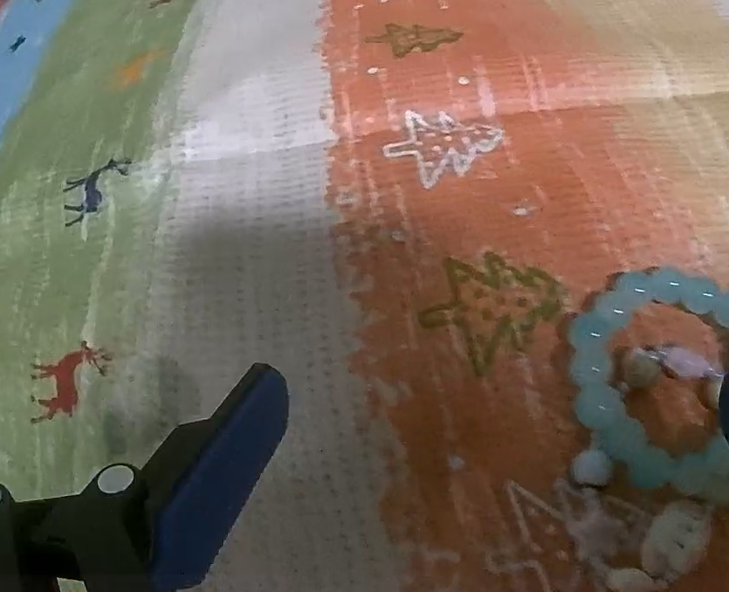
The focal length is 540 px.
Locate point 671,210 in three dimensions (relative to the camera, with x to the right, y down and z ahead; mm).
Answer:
(102, -27, 156)

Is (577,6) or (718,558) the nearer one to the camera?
(718,558)

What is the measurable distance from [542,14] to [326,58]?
10.5 centimetres

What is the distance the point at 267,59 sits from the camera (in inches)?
8.78

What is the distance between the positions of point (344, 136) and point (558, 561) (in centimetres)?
15.6

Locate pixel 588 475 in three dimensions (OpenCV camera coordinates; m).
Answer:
(0.053, 0.047, 0.122)

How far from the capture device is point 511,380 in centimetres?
14.0

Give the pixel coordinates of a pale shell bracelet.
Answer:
(659, 545)

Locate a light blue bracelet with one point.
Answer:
[655,388]

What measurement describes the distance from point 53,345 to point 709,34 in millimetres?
314

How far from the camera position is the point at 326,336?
0.155 metres

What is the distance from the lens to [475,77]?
7.86 inches

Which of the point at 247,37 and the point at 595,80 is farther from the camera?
the point at 247,37

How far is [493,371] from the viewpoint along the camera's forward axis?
5.60 inches

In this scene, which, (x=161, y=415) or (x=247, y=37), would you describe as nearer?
(x=161, y=415)

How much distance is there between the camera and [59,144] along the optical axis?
22.1 centimetres

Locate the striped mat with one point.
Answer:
[406, 169]

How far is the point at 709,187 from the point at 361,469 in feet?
0.490

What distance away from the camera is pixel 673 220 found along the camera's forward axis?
15.5 cm

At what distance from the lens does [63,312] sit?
0.173 m
